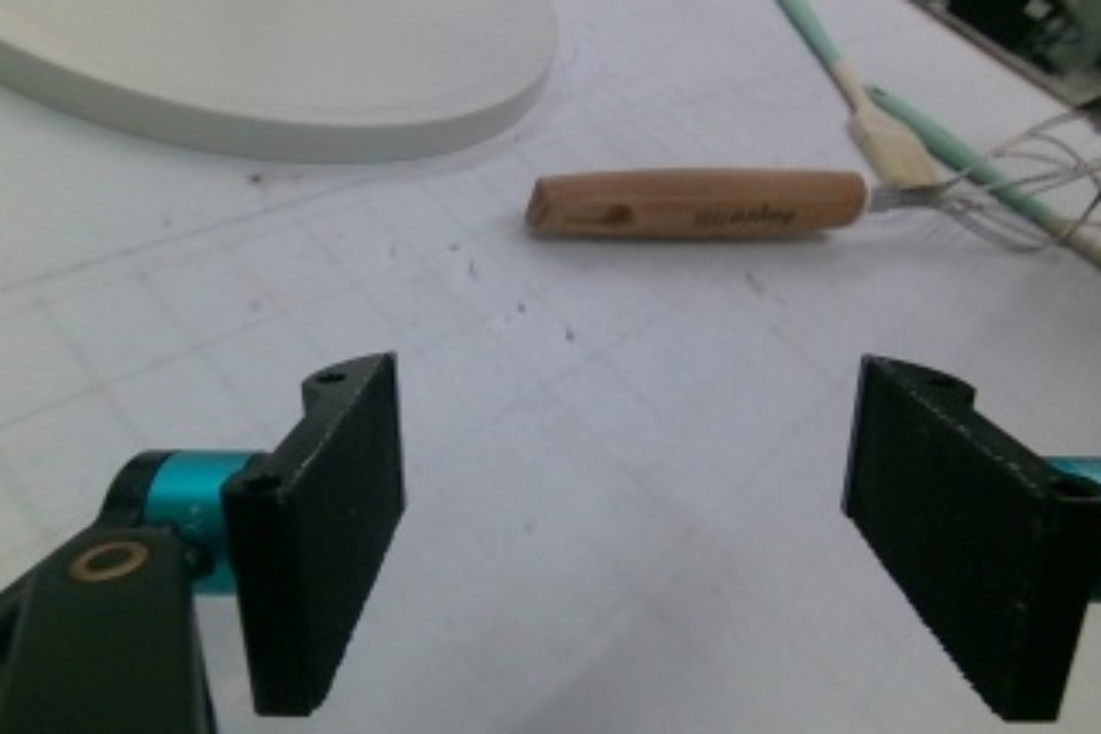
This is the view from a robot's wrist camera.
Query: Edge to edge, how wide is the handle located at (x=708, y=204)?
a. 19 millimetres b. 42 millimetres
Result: a.
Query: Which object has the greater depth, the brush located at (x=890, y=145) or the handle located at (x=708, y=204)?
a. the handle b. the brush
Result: b.
